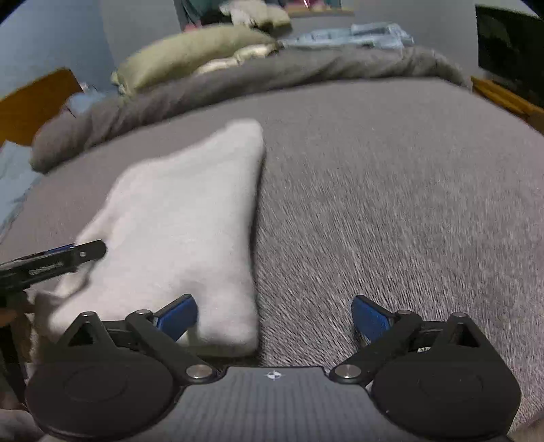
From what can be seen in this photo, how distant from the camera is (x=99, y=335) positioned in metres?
0.063

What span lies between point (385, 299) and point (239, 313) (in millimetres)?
109

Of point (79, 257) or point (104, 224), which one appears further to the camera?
point (104, 224)

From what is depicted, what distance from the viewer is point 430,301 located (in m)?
0.161

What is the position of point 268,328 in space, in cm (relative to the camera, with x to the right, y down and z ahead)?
(-0.5, 7.0, 18.0)

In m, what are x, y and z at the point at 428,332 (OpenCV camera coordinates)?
(0.057, 0.036, 0.076)

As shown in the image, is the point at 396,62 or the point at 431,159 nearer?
the point at 431,159

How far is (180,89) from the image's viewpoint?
69.6 centimetres

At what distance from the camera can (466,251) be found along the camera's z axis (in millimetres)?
178

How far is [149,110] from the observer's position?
0.722 metres

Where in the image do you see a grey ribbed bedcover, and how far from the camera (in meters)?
[390, 203], 0.239 meters

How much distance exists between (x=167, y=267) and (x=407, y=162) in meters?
0.299

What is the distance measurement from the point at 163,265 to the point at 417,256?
20.8 cm

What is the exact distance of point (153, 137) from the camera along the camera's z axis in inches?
24.23

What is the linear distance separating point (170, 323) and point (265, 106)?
583mm

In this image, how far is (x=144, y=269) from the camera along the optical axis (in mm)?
179

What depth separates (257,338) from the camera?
0.527ft

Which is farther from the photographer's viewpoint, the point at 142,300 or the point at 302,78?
the point at 302,78
